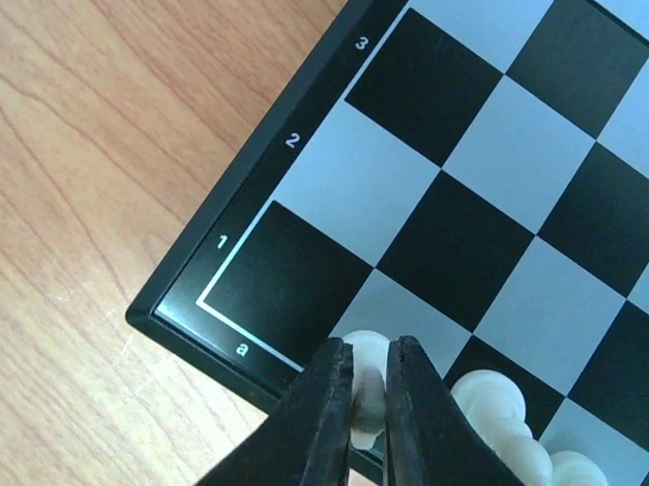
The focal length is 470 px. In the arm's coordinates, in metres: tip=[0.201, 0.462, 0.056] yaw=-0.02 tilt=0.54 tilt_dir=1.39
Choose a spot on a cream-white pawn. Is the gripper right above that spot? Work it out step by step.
Cream-white pawn: at (575, 468)
Where the gripper would land: (375, 357)
Gap right in the picture ≈ 0.054 m
Gap up in the picture ≈ -0.036 m
Picture right, in the arm's axes = (cos(yaw), sin(yaw)) = (cos(-0.02), sin(-0.02)) = (1.000, -0.020)
Picture up, in the arm's axes = (-sin(yaw), cos(yaw)) = (0.020, 1.000)
Move = gap right * picture right + gap up * picture up = 0.054 * (1.000, -0.020) + (-0.036) * (0.020, 1.000) = (0.053, -0.037) m
Goal = tip + move = (0.201, 0.462) + (0.053, -0.037) = (0.254, 0.425) m
Distance to move = sqrt(0.053^2 + (-0.037)^2) = 0.065 m
Lined up (within 0.02 m)? 0.065 >= 0.02, so no
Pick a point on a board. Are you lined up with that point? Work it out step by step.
Board: at (496, 174)
Where the gripper would land: (375, 357)
Gap right in the picture ≈ 0.035 m
Gap up in the picture ≈ 0.040 m
Picture right, in the arm's axes = (cos(yaw), sin(yaw)) = (cos(-0.02), sin(-0.02)) = (1.000, -0.020)
Picture up, in the arm's axes = (-sin(yaw), cos(yaw)) = (0.020, 1.000)
Move = gap right * picture right + gap up * picture up = 0.035 * (1.000, -0.020) + 0.040 * (0.020, 1.000) = (0.036, 0.039) m
Goal = tip + move = (0.201, 0.462) + (0.036, 0.039) = (0.237, 0.501) m
Distance to move = sqrt(0.036^2 + 0.039^2) = 0.053 m
Lined up (within 0.02 m)? 0.053 >= 0.02, so no
